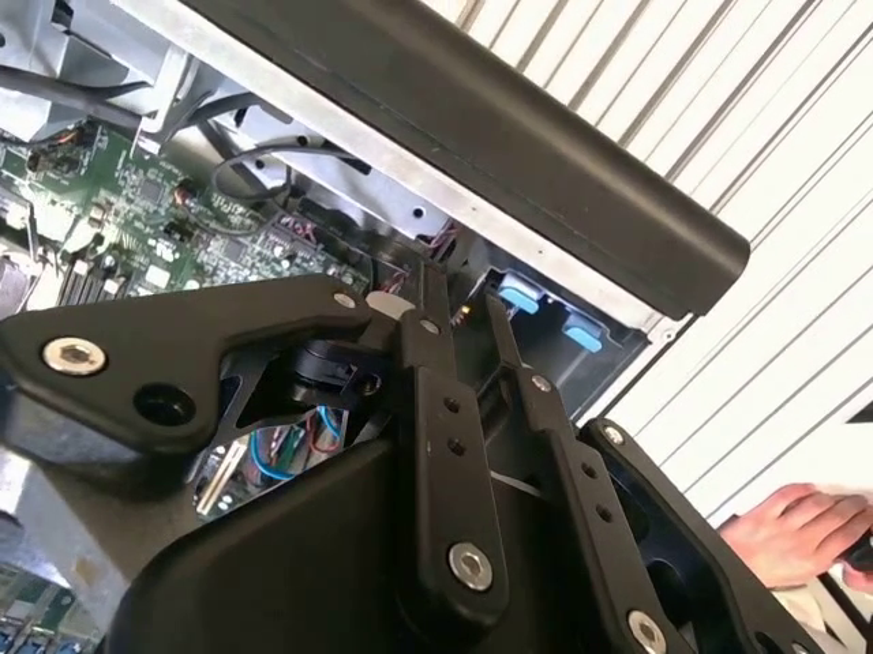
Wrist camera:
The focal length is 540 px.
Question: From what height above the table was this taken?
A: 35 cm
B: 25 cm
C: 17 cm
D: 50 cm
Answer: A

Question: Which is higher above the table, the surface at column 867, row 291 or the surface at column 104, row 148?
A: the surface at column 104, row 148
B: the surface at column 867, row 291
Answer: A

